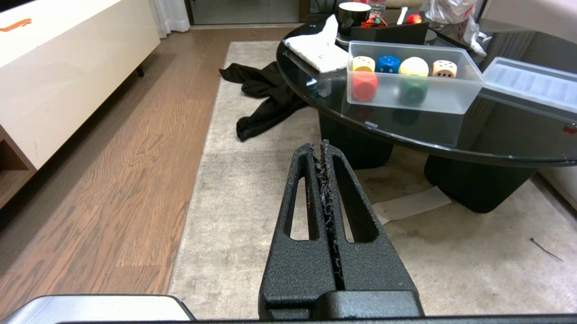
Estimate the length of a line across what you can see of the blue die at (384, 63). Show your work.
Physical size ≈ 5.0 cm
Edges: (376, 63), (399, 65)
Size in pixels = √((399 - 376)² + (65 - 63)²) = 23 px
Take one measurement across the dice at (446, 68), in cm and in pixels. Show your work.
Physical size ≈ 4.7 cm
Edges: (433, 67), (456, 70)
Size in pixels = √((456 - 433)² + (70 - 67)²) = 23 px
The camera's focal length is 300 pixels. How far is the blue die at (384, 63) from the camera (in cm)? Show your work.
Depth = focal length · physical size / size in pixels = 300 · 5.0 / 23 = 65.2 cm
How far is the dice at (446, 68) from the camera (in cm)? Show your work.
Depth = focal length · physical size / size in pixels = 300 · 4.7 / 23 = 61.3 cm
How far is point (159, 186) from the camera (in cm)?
100.9
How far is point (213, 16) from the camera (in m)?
2.369
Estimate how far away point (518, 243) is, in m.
0.839
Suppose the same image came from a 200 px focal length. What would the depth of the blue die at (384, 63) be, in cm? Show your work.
Depth = focal length · physical size / size in pixels = 200 · 5.0 / 23 = 43.5 cm
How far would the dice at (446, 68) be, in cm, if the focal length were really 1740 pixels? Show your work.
Depth = focal length · physical size / size in pixels = 1740 · 4.7 / 23 = 355.6 cm
